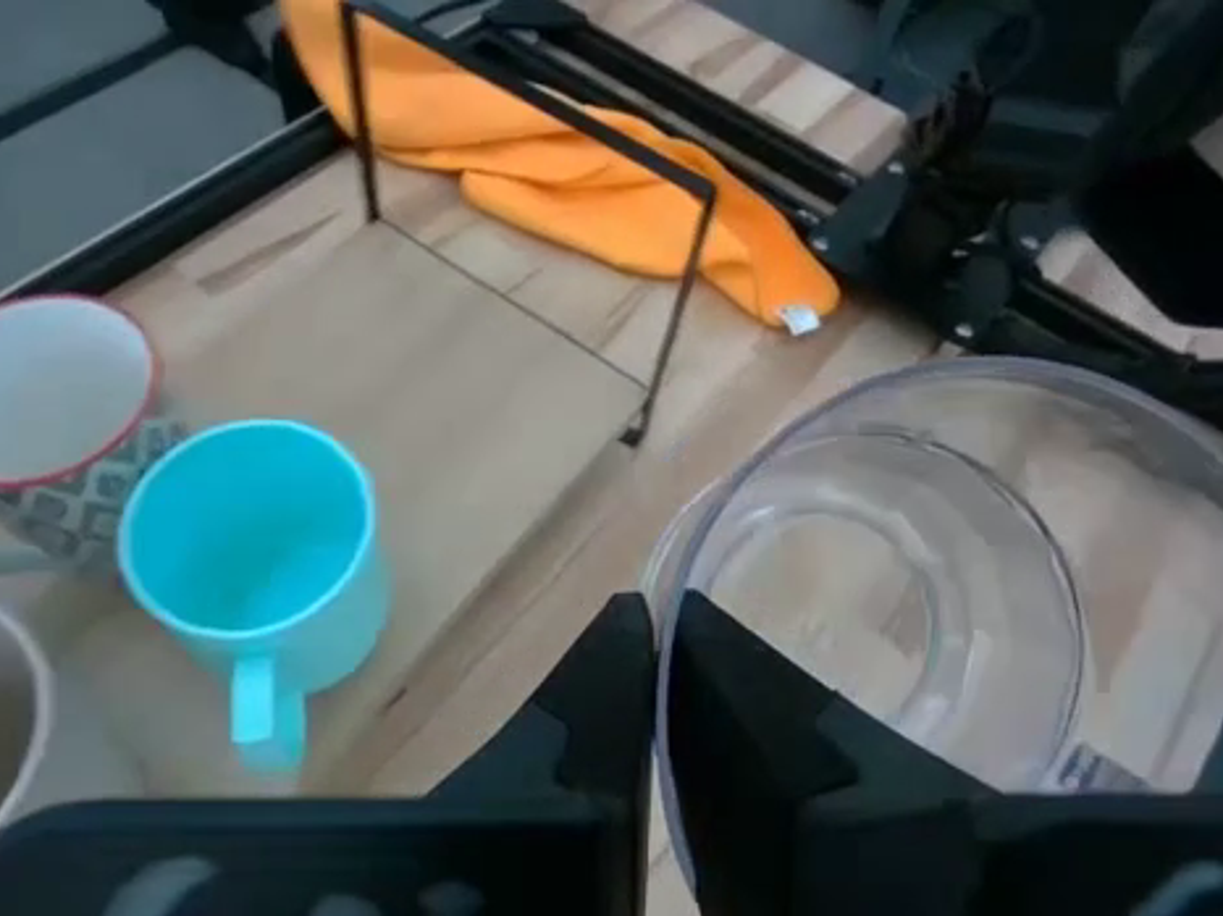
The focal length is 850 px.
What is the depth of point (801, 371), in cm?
52.8
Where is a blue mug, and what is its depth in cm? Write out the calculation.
Location: (253, 555)
Opposite edges: (186, 440), (345, 674)
Span in pixels = √((345 − 186)² + (674 − 440)²) = 283 px
Physical span ≈ 10.8 cm
Depth = focal length × physical span ÷ span in pixels = 850 × 10.8 ÷ 283 = 32.4 cm
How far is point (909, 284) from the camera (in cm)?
54.4
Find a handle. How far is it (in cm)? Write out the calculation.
Location: (269, 712)
Opposite edges: (269, 657), (269, 767)
Span in pixels = 767 − 657 = 110 px
Physical span ≈ 3.7 cm
Depth = focal length × physical span ÷ span in pixels = 850 × 3.7 ÷ 110 = 28.6 cm
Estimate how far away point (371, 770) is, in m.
0.386
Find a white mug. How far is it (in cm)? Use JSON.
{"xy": [35, 423], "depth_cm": 30.7}
